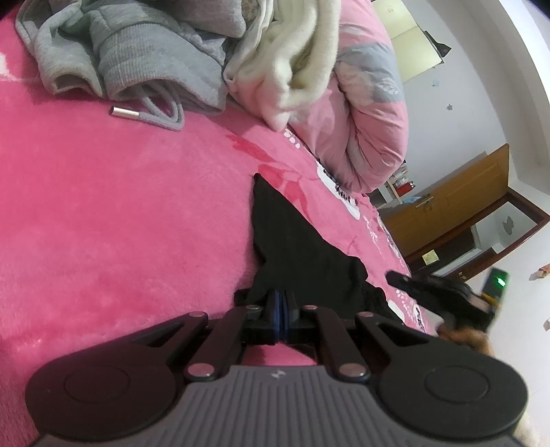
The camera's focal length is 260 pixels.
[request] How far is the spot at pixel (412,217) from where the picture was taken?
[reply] Somewhere near 218.1 centimeters.
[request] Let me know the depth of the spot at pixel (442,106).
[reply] Estimated at 188.0 centimeters.
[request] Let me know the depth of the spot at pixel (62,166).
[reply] It's about 7.7 centimeters away.
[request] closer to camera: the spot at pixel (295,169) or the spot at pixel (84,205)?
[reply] The spot at pixel (84,205) is nearer the lens.
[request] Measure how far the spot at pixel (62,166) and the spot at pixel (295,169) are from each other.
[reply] That's roughly 32.6 centimeters.
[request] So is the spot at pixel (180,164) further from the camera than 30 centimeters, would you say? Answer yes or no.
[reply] no
